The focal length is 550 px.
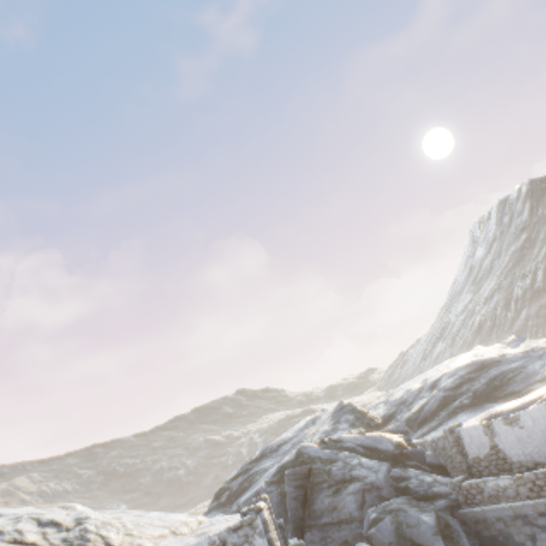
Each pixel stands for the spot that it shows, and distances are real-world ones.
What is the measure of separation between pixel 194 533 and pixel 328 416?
12539 millimetres

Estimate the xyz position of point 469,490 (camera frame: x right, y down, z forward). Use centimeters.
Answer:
(786, 886, 2105)

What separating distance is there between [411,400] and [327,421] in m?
6.71

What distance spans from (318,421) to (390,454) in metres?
9.80

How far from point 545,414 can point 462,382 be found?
49.1 ft

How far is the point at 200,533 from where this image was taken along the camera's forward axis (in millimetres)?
22498

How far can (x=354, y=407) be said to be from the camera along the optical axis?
111ft

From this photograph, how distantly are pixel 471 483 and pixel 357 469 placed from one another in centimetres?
488

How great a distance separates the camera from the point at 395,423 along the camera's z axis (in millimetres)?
32979

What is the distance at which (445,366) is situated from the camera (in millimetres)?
38144

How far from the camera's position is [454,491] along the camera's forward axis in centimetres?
2181

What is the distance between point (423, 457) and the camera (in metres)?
24.5

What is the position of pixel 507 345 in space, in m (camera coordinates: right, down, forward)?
(16.46, 5.50, 37.96)

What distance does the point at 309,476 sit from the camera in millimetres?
25080

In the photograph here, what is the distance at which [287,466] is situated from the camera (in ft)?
86.4

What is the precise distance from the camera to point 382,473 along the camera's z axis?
23.1 m

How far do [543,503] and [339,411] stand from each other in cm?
1611

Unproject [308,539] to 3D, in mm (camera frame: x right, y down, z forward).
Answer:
(1589, 12197, 23541)
